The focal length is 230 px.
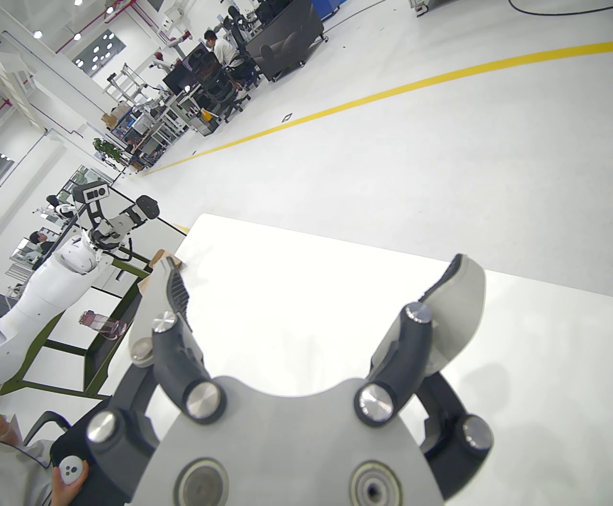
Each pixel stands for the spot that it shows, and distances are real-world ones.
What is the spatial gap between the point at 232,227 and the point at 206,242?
0.109 m

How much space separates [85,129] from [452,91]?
24.797ft

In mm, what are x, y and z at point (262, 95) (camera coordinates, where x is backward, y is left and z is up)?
(-3531, 573, 2340)

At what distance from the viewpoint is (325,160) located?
1669mm

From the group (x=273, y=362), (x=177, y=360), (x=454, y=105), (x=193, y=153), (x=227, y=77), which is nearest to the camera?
(x=177, y=360)

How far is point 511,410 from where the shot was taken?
0.593 ft

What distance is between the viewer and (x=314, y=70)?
9.276 ft

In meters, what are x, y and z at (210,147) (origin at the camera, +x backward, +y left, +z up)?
(-3.555, 1.388, 1.509)

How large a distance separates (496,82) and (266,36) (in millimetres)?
2791

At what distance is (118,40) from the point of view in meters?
4.993

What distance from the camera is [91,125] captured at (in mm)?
4972

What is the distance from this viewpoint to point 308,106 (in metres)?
2.343

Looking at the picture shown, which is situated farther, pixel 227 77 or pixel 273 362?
pixel 227 77

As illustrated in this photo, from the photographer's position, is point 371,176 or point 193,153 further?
point 193,153

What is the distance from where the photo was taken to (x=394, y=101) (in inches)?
61.46

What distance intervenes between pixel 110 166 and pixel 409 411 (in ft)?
23.619

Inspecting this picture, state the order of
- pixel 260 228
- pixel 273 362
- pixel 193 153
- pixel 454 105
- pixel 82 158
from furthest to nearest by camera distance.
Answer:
pixel 82 158, pixel 193 153, pixel 454 105, pixel 260 228, pixel 273 362

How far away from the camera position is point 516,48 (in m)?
1.157

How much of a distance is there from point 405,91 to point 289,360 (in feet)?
6.258

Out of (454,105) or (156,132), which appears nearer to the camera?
(454,105)

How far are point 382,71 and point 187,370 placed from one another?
2.482 meters

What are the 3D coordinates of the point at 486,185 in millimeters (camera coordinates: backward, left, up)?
(-900, -783, 241)

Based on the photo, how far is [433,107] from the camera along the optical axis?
131.0cm
